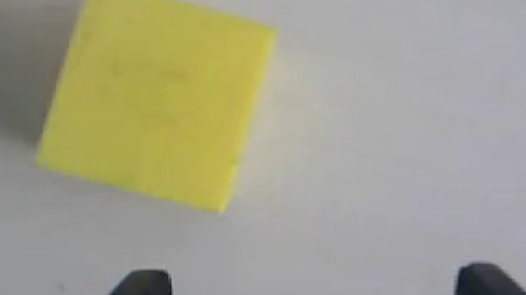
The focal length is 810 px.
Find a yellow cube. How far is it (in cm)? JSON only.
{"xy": [162, 74], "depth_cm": 25.1}
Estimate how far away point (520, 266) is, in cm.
31.0
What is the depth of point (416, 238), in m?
0.31
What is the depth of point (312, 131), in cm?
31.1
